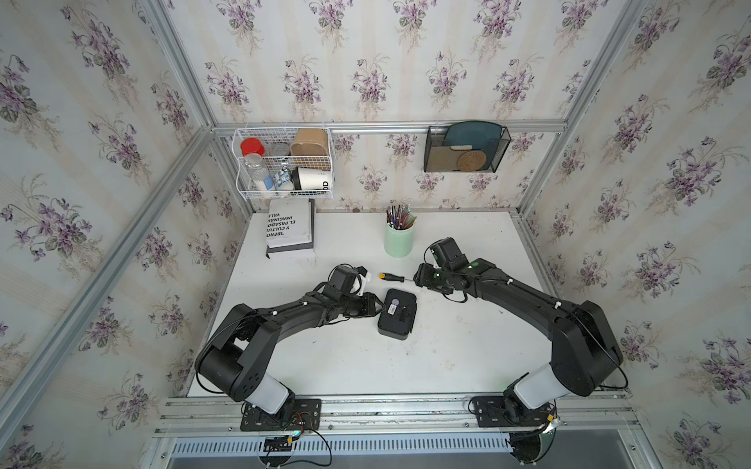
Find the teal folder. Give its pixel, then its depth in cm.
(483, 136), 96.0 cm
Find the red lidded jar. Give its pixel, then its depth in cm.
(248, 145), 93.9 cm
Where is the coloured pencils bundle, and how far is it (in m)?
(399, 217), 1.016 m
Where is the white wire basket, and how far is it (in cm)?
(283, 163), 95.3 cm
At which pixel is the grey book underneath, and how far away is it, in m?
(295, 247), 1.059 m
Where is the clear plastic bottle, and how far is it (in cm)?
(256, 168), 87.4 cm
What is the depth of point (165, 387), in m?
0.746
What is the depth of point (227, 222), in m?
1.106
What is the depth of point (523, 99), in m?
0.928
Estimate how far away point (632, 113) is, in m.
0.757
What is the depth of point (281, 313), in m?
0.531
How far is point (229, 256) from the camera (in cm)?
110.8
